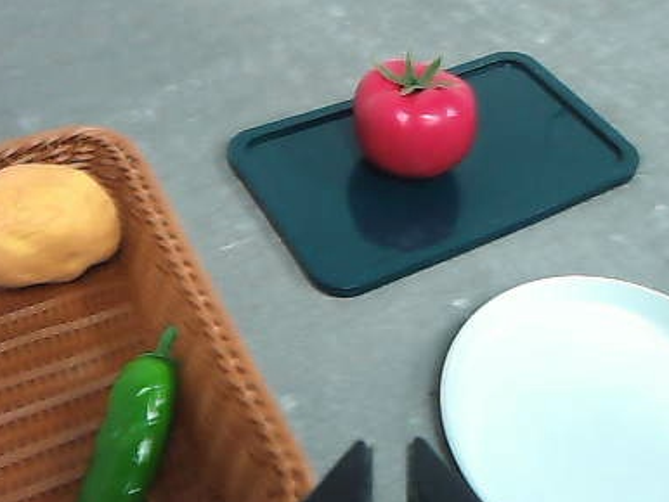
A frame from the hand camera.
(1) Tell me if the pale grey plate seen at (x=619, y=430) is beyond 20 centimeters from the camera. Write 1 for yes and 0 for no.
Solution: 1
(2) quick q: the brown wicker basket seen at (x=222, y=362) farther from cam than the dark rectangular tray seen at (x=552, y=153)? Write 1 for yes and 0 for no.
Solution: 0
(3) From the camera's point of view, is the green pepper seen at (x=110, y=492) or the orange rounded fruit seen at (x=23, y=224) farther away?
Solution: the orange rounded fruit
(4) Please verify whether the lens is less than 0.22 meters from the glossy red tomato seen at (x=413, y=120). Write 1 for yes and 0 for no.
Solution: 0
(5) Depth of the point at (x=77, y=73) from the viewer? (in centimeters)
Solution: 62.2 centimeters
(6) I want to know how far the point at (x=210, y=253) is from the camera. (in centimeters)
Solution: 50.2 centimeters
